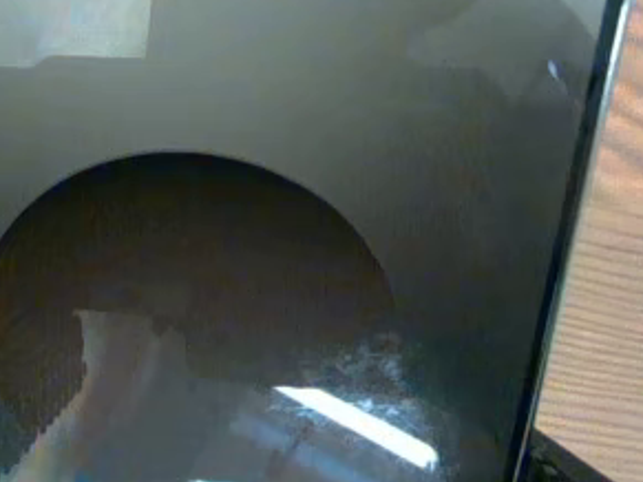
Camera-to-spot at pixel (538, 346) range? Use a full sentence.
From the lens, the spot at pixel (538, 346) is about 8.3 cm away.
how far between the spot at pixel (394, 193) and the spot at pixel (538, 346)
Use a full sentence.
Between the spot at pixel (394, 193) and the spot at pixel (538, 346), the distance is 2.5 cm.
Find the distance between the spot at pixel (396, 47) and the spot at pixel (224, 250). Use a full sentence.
A string stretched from the spot at pixel (396, 47) to the spot at pixel (224, 250) would measure 2.7 cm.
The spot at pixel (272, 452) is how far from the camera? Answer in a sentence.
The distance from the camera to the spot at pixel (272, 452) comes out to 8.6 cm.
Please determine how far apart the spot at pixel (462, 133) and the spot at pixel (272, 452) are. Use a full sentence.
The distance from the spot at pixel (462, 133) to the spot at pixel (272, 452) is 4.3 cm.
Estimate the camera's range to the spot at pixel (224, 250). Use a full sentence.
From the look of it, the spot at pixel (224, 250) is 7.5 cm from the camera.
